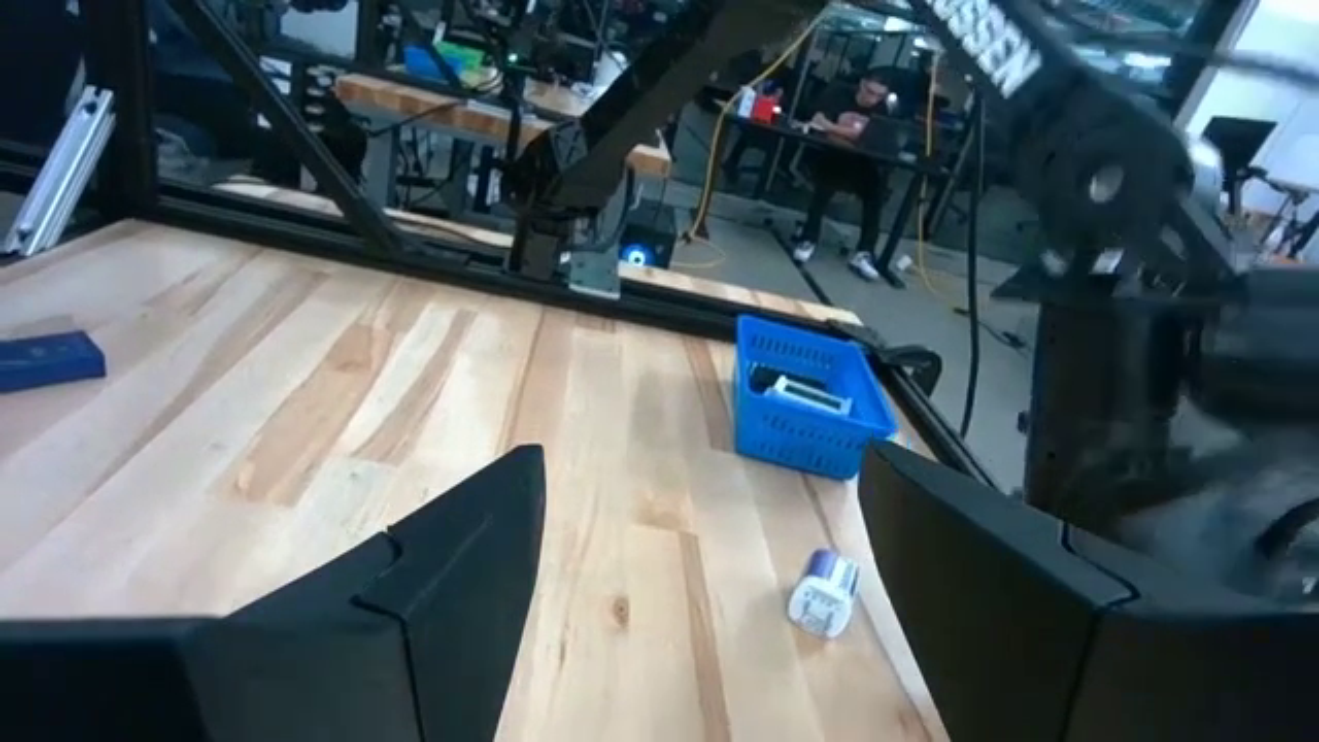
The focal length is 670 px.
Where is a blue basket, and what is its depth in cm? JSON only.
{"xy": [790, 433], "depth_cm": 48.3}
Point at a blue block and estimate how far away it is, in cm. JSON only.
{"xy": [52, 359], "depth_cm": 37.4}
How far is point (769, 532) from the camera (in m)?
0.426
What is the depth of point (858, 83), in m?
4.030
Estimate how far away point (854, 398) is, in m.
0.550
